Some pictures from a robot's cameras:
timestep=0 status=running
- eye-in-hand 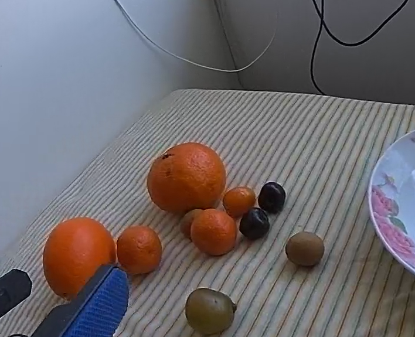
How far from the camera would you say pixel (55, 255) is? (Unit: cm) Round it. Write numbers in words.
twenty-seven centimetres
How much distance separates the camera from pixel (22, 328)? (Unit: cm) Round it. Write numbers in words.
twenty-nine centimetres
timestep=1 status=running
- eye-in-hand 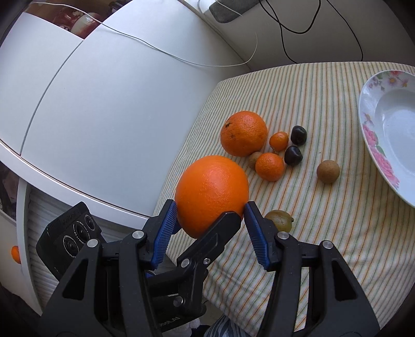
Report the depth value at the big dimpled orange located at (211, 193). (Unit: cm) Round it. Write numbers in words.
eleven centimetres
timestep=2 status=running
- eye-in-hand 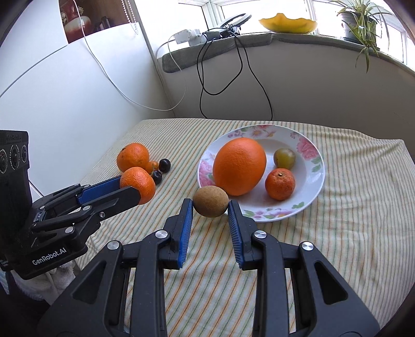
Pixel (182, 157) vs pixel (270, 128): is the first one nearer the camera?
no
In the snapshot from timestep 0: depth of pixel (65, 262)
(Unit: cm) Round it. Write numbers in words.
twenty-seven centimetres
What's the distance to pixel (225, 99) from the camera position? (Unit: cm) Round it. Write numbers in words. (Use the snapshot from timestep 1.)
thirty-six centimetres
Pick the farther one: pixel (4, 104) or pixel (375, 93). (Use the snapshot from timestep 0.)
pixel (375, 93)
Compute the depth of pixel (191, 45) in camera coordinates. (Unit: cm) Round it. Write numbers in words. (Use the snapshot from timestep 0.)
sixty-two centimetres
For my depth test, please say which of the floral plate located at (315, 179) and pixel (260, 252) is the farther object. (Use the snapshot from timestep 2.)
the floral plate located at (315, 179)
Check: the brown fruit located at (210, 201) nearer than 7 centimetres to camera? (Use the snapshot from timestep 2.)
no
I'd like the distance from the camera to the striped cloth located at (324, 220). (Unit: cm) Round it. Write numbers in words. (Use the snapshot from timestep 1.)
thirteen centimetres
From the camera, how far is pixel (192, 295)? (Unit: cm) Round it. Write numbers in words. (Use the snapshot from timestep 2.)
thirteen centimetres
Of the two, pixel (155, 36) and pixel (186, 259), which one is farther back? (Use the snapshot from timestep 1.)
pixel (155, 36)
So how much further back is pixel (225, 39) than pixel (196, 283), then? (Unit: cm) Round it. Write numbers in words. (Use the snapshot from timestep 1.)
thirty-five centimetres
